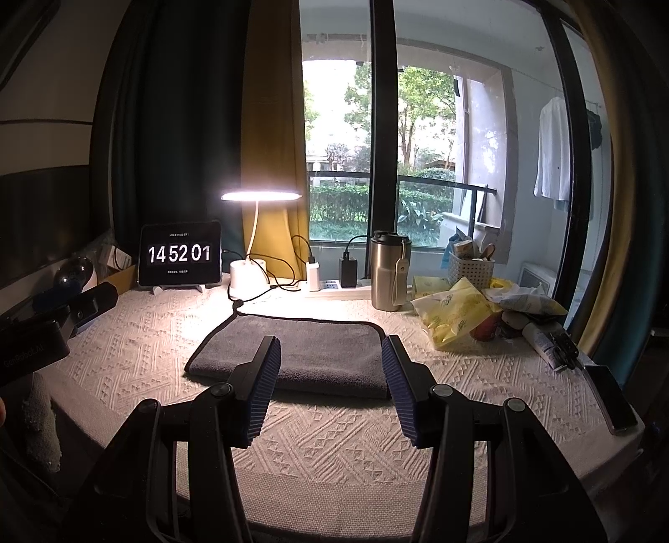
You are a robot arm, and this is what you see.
What's the depth to the spot at pixel <127, 384>? Don't use digits.
twenty-seven centimetres

Which is more close to camera, the spot at pixel <499, 233> or the spot at pixel <345, 79>?
the spot at pixel <345, 79>

What's the distance to the spot at pixel <540, 213> from the camera position? Don't use digits.
one hundred seventy-eight centimetres

What distance separates the spot at pixel <256, 76> from the camera? Don't use digits.
forty-eight centimetres

In this picture, how far from the camera is the spot at pixel <480, 262>? Don't use digits.
fifty-three centimetres

I want to know how far the spot at pixel <357, 458> is from the camera. Don't use digits.
twenty-two centimetres

Judging from the image, how far is the spot at pixel <480, 262> from the spot at pixel <357, 458>? Don't use digits.
fifty centimetres

